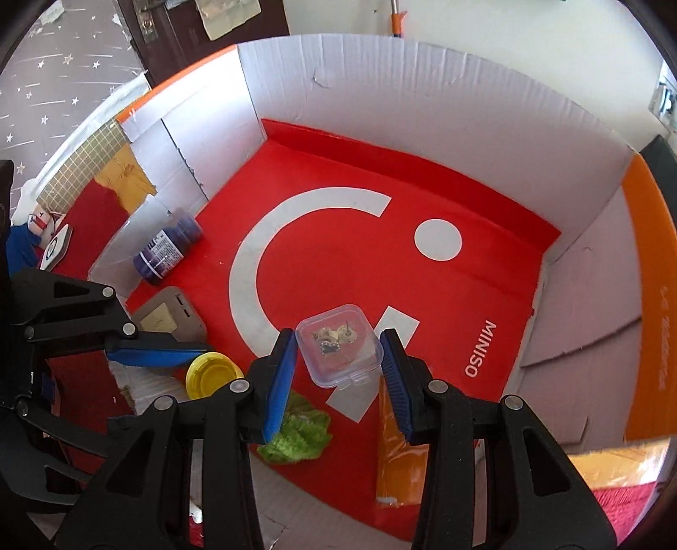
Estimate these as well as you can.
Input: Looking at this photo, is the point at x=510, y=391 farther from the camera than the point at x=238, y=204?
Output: no
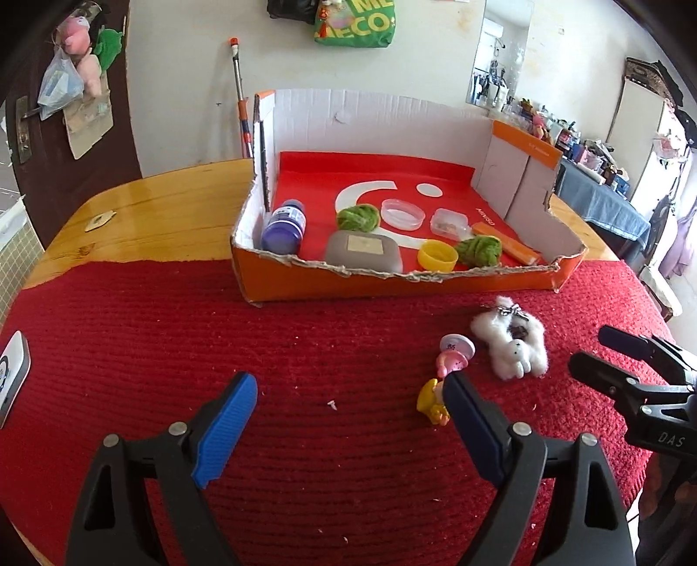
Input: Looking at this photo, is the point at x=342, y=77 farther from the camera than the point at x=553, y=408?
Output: yes
